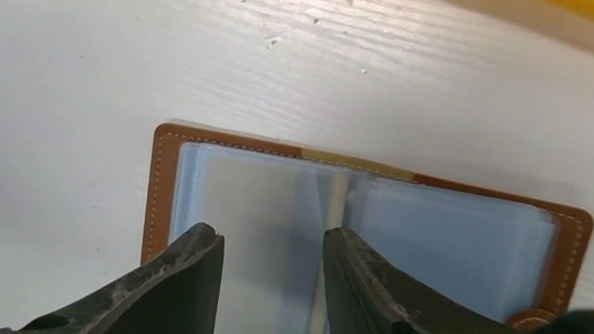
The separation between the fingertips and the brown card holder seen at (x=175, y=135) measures 72 millimeters.
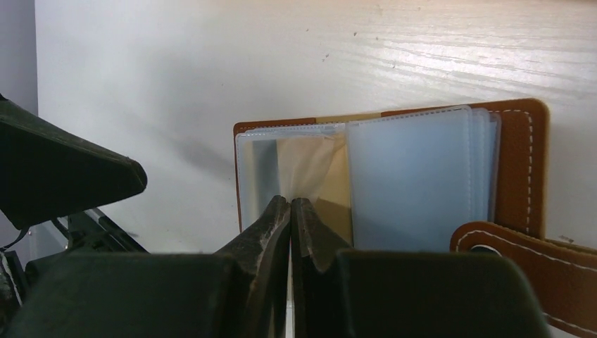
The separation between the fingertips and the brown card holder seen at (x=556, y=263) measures 101 millimeters.
